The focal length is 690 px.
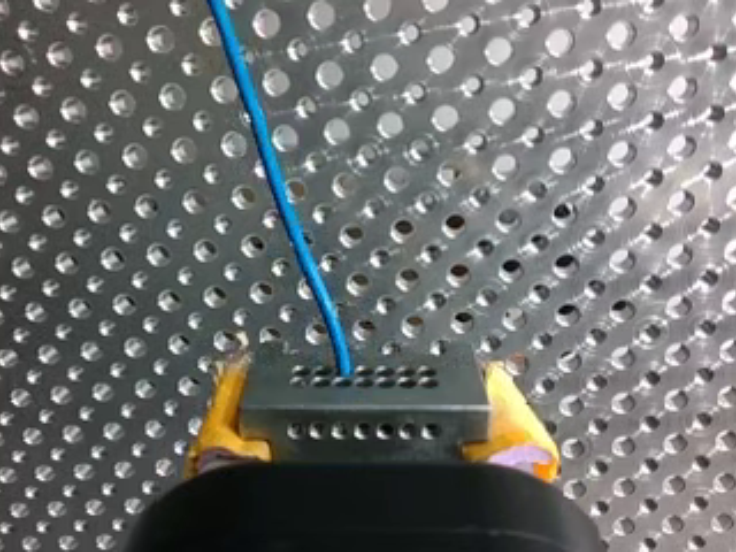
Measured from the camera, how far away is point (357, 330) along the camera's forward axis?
0.283 m

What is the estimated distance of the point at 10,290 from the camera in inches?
11.70

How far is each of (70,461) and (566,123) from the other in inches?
10.28

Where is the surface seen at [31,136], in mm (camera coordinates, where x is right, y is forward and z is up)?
(-132, 271, 54)

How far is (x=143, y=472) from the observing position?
316 millimetres

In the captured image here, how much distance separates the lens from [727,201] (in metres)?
0.253

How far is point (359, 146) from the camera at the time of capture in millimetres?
259

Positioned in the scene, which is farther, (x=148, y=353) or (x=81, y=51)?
(x=148, y=353)

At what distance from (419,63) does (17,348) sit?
21.0 cm

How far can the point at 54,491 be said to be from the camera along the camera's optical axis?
0.325m

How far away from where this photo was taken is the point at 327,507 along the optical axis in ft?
0.259

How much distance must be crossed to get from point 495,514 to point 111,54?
239 millimetres

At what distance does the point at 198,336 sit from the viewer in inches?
11.46

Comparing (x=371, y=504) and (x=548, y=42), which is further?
(x=548, y=42)

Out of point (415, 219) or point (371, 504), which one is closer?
point (371, 504)

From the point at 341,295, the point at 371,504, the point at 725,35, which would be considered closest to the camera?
the point at 371,504

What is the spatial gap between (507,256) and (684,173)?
68 mm

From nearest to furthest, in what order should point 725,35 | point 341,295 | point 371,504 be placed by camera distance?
point 371,504 < point 725,35 < point 341,295

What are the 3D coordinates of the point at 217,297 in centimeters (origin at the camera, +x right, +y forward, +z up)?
(-6.3, 28.8, -0.9)

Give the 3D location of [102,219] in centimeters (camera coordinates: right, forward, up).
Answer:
(-10.8, 28.0, 2.3)

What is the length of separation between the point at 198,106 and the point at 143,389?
128 millimetres

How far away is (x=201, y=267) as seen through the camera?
28.1 cm

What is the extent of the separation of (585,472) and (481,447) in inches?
7.97
